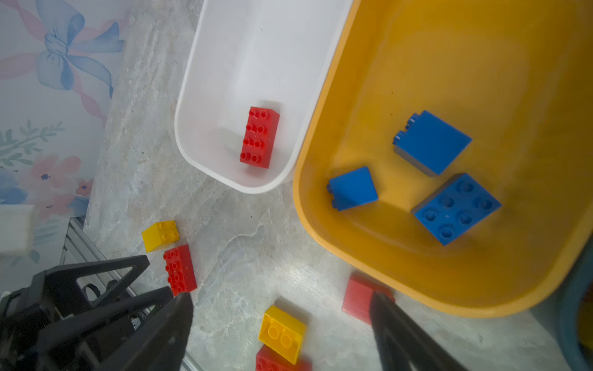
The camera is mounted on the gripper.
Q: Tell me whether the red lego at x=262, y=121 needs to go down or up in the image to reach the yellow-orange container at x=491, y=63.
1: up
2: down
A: 1
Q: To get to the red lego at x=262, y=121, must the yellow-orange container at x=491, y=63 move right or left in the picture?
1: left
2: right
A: 1
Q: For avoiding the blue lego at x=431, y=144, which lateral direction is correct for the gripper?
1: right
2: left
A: 2
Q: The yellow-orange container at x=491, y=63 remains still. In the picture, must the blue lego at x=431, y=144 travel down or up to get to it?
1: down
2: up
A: 2
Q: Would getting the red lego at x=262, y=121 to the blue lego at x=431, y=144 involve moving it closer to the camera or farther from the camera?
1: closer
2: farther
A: 1
